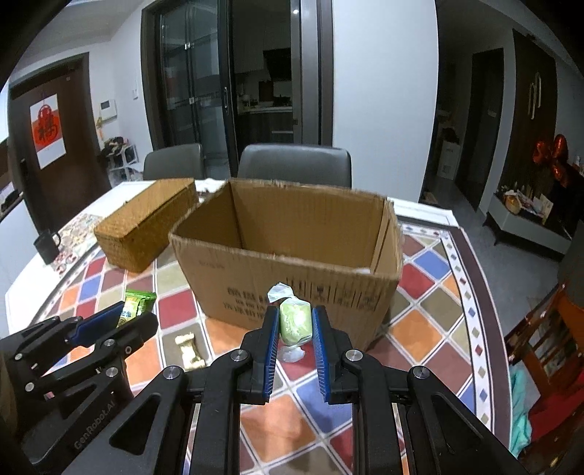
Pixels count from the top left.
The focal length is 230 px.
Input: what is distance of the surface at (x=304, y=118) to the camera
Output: around 135.5cm
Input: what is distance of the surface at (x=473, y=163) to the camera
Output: around 209.1cm
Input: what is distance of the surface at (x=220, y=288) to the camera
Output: around 23.7cm
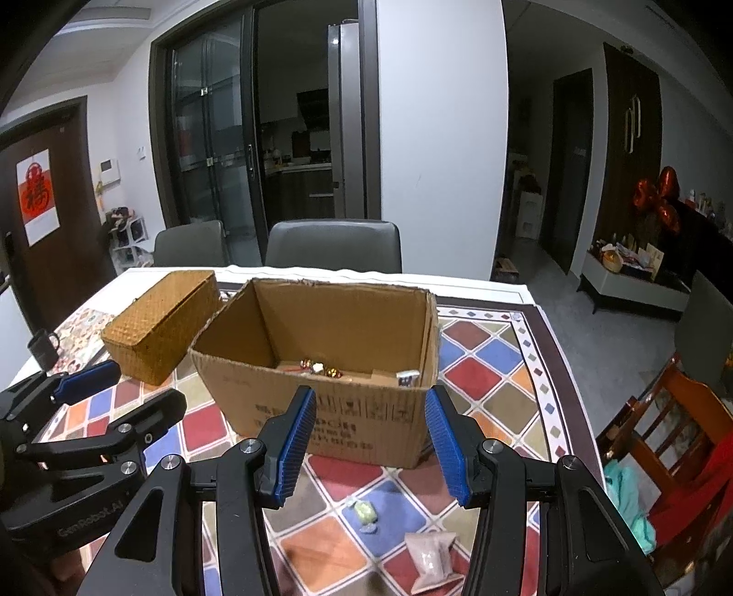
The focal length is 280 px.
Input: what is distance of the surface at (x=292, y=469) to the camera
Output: around 7.0cm
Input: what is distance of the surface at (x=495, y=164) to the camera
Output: around 108.0cm
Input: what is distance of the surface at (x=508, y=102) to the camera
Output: around 88.9cm
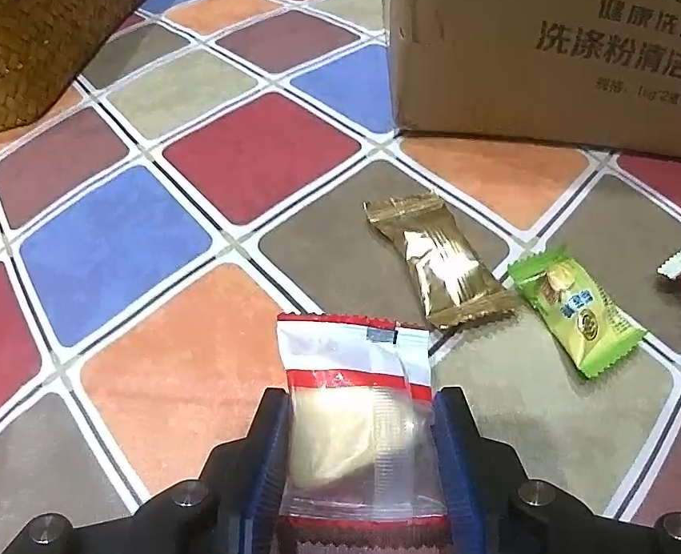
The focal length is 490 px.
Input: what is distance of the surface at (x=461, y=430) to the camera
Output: around 10.0cm
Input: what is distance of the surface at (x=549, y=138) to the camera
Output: around 19.9cm
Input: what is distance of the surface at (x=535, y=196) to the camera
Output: around 18.4cm
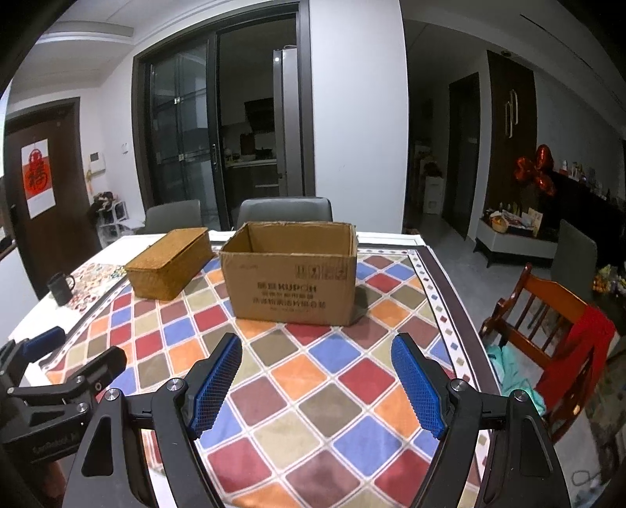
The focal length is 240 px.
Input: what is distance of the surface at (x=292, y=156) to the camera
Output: around 157.3cm
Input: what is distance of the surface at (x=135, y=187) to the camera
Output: around 163.3cm
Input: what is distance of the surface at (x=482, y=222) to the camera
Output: around 201.8cm
